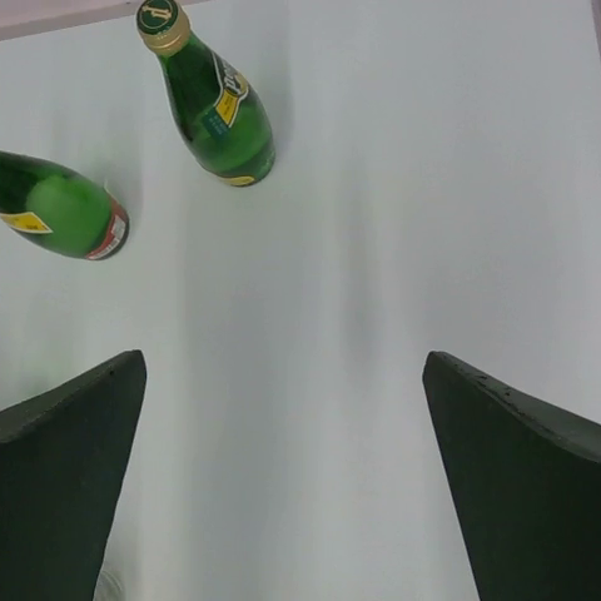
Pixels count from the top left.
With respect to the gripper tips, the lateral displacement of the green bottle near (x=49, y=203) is seventeen centimetres to the left.
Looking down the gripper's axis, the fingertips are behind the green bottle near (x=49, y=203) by twenty centimetres.
